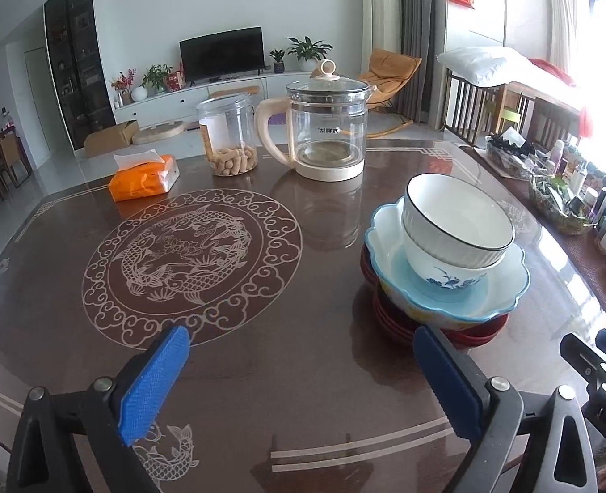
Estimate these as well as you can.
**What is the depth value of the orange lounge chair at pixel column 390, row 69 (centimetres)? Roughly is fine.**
Estimated at 184 cm.

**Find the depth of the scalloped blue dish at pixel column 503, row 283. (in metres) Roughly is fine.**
Somewhere near 0.22 m.

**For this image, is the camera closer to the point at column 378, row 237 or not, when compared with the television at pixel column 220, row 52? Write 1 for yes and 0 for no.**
1

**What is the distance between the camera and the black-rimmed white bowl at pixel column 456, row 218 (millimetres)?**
About 250 mm from the camera.

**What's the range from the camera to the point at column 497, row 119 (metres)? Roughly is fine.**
The point at column 497, row 119 sits about 1.43 m away.

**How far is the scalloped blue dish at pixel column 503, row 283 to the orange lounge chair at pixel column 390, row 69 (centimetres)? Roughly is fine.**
Close to 226 cm.

